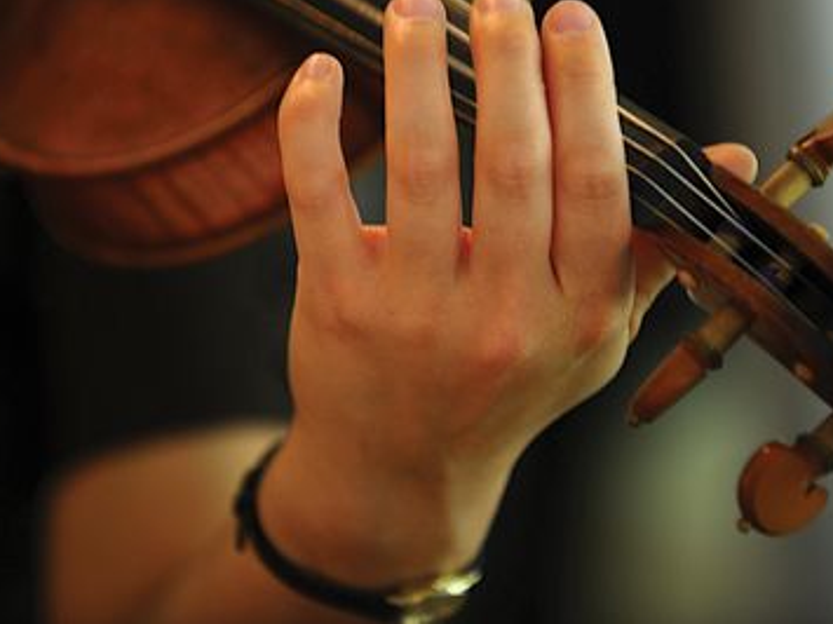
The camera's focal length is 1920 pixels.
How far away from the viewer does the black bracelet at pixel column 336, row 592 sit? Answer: About 0.511 meters.
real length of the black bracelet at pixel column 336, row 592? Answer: It's 0.062 meters long.
